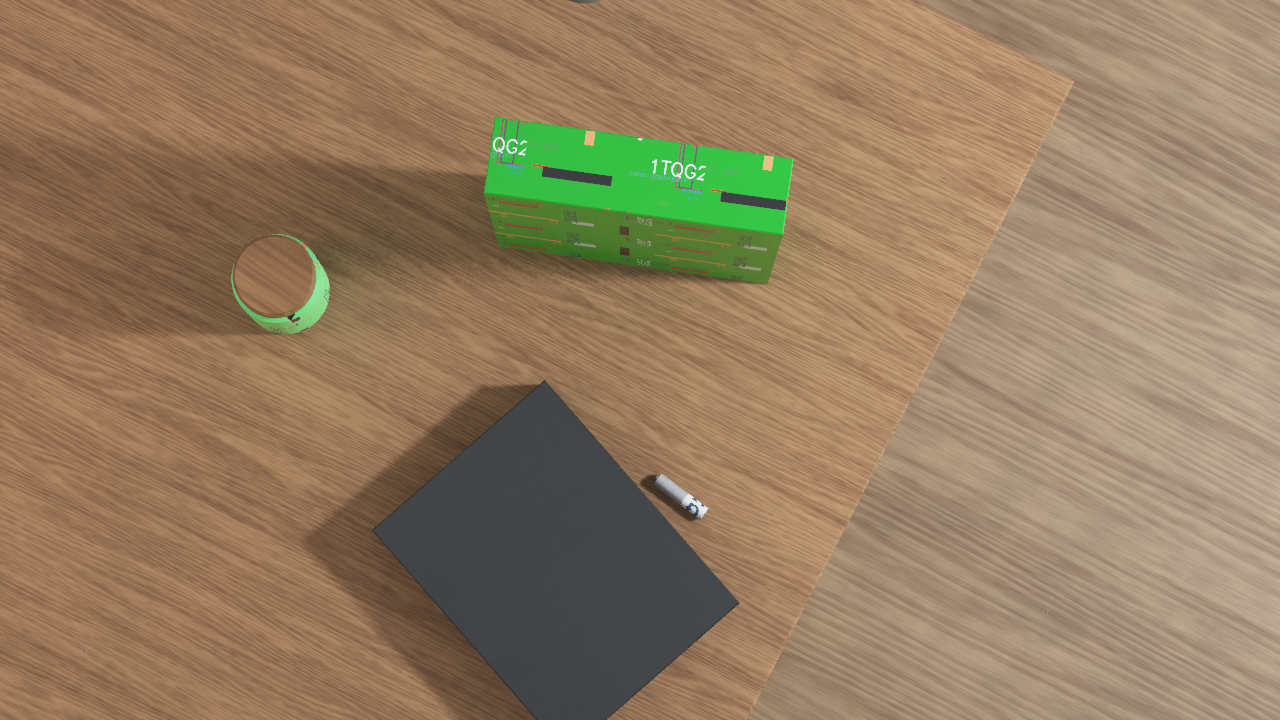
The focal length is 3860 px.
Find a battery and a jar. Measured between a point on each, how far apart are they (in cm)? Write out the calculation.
Battery: at (680, 496), depth ≈ 285.7 cm
Jar: at (280, 283), depth ≈ 277.2 cm
Gap across the image ≈ 32.8 cm
Depth gap = 285.7 - 277.2 = 8.5 cm
Distance = √(gap across the image² + depth gap²) = √(32.8² + 8.5²) = 33.9 cm
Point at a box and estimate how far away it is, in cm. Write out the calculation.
Pixel: (555, 564)
Edges: (458, 455), (653, 678)
Size in the image = √((653 - 458)² + (678 - 455)²) = 296 px
Actual size ≈ 21.7 cm
Depth = focal length · actual size / size in the image = 3860 · 21.7 / 296 = 283.0 cm
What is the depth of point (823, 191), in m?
2.888
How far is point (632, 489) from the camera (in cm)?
283.0
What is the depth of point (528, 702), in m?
2.815
